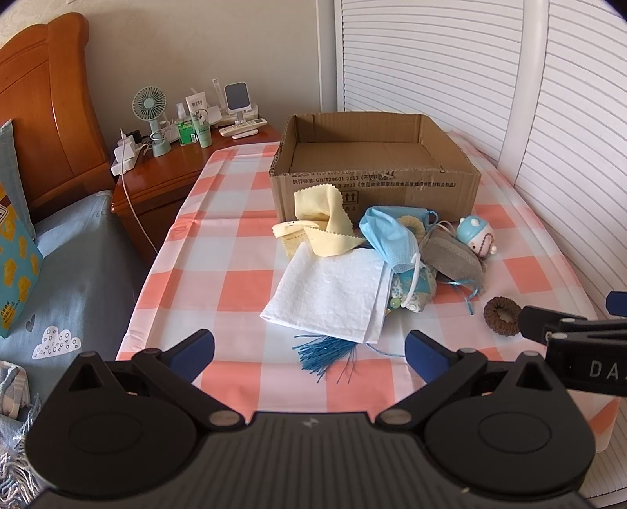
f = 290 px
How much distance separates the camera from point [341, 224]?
29.4 centimetres.
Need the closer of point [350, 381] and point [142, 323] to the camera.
Point [350, 381].
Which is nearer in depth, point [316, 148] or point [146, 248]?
Point [316, 148].
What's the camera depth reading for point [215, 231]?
37.0 centimetres.
